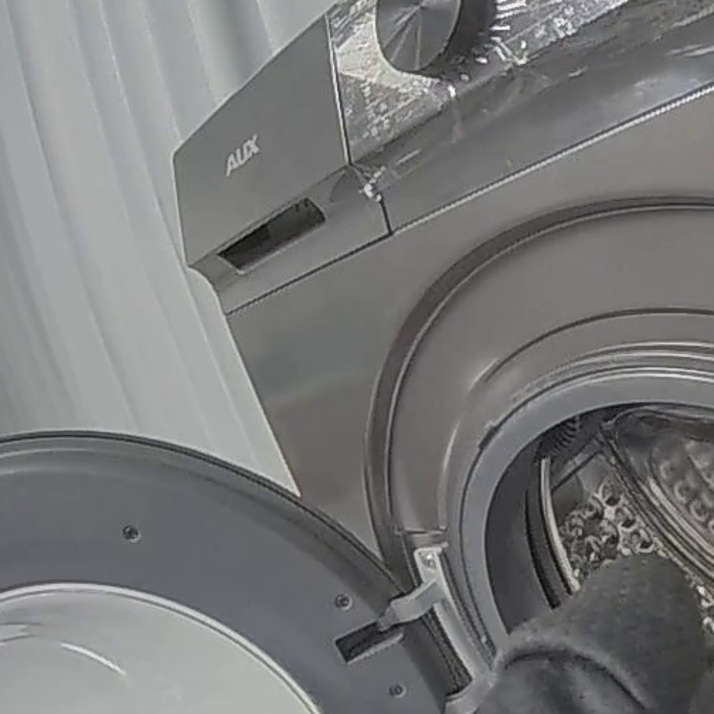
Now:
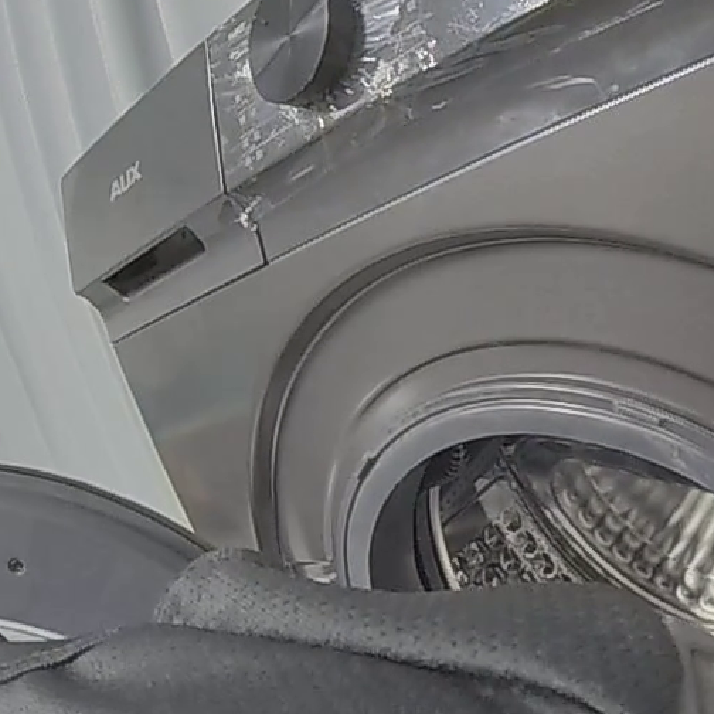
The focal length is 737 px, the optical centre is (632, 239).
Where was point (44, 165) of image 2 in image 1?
[142, 146]
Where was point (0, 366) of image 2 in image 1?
[96, 341]
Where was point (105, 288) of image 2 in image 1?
[219, 260]
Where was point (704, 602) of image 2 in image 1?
out of view
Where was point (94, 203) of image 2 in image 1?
[208, 177]
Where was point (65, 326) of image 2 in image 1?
[169, 299]
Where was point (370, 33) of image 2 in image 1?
[503, 1]
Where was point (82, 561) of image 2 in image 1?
[198, 528]
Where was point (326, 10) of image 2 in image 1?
out of view
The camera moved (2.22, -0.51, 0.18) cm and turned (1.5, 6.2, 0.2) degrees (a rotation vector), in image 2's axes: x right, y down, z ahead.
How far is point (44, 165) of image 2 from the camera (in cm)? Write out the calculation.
In image 1: (142, 146)
Lens distortion: too large to triangulate
Depth ≈ 128.6 cm
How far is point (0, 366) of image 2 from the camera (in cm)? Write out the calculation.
In image 1: (96, 341)
Lens distortion: too large to triangulate
Depth ≈ 157.7 cm
